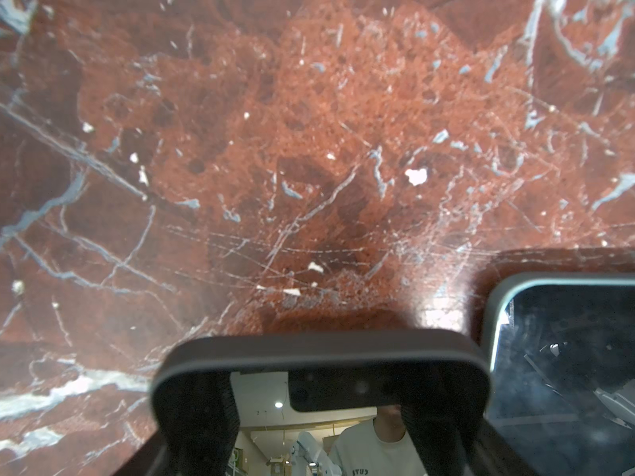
depth from camera for the point at (472, 313)
A) 240 mm
B) 146 mm
C) 89 mm
C)
In this photo, does the point at (295, 298) lie less than 50 mm from the point the shot was taken from?
A) Yes
B) No
B)
How far is the point at (41, 317) from me, looking through this camera?
A) 98 mm
B) 234 mm
C) 152 mm
A)
Estimate how far from the lens the point at (195, 315) is.
A) 31 mm
B) 54 mm
C) 95 mm
C)
How far away does the point at (628, 404) sit from the point where this was shot?
A) 83 mm
B) 161 mm
C) 22 mm
D) 42 mm
A)
At what distance from the camera does the point at (444, 224) appear?
A) 84 mm
B) 40 mm
A)
please estimate depth for the point at (457, 275)
A) 41 mm
B) 397 mm
C) 186 mm
D) 87 mm
D)
